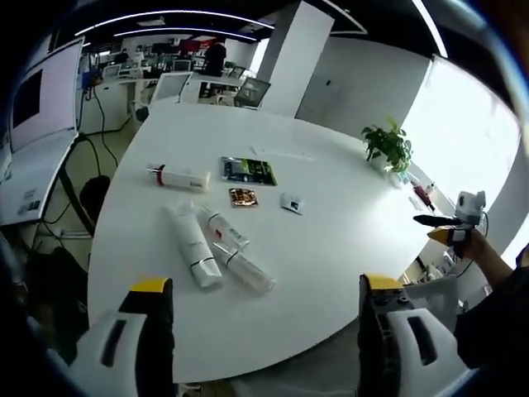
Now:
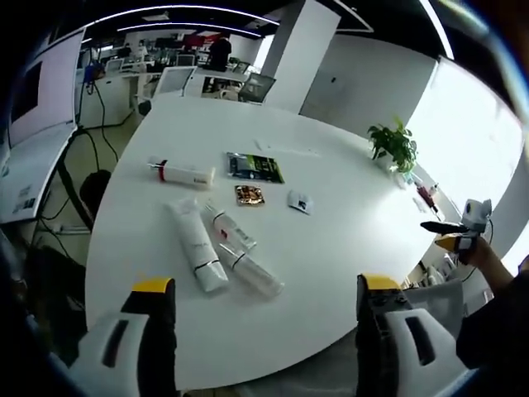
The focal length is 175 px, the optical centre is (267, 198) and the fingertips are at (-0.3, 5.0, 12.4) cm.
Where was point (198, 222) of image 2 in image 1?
[194, 223]
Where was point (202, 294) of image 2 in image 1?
[198, 289]
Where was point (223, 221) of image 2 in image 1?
[218, 221]
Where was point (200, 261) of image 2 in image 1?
[195, 259]
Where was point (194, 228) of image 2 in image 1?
[190, 229]
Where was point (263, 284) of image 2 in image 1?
[255, 281]
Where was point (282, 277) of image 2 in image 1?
[273, 274]
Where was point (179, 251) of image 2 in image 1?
[176, 250]
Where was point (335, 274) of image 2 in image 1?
[330, 272]
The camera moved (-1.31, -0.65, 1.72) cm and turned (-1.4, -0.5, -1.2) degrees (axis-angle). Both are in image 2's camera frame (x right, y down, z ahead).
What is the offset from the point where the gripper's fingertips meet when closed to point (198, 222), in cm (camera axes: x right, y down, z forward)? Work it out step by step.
Same point in image 1: (194, 223)
Lens distortion: small
With the camera's turn undone = (194, 223) rotated by (1.4, 0.5, 1.2) degrees = (196, 217)
Shift in y = 217 - 222 = -5 px, too small to triangulate
Depth ~ 28.5 cm
Right of the camera ~ -12.1 cm
Down from the camera ~ 4.1 cm
From the fingertips = (right, down, depth) - fingertips = (-12.1, 4.1, 28.5) - (-0.3, 5.0, 12.4) = (-11.8, -0.9, 16.1) cm
Between the fingers? no
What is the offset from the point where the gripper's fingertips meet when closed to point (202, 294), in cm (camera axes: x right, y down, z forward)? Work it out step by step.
Same point in image 1: (198, 289)
Lens distortion: large, but it mostly cancels out here
With the camera's turn undone = (198, 289) rotated by (1.4, 0.5, 1.2) degrees = (199, 282)
Shift in y = 282 - 294 = -12 px
Pixels from centre = 282 - 198 = 84 px
Depth = (focal length * move down - pixels from centre * move ahead) / shift = (175 * (-0.65) - 84 * 1.72) / (-12) = (-113.75 - 144.48) / (-12) = -258.23 / (-12) = 21.5 cm
Right of the camera ~ -9.5 cm
Down from the camera ~ 13.9 cm
From the fingertips = (right, down, depth) - fingertips = (-9.5, 13.9, 21.5) - (-0.3, 5.0, 12.4) = (-9.2, 8.9, 9.1) cm
Between the fingers? no
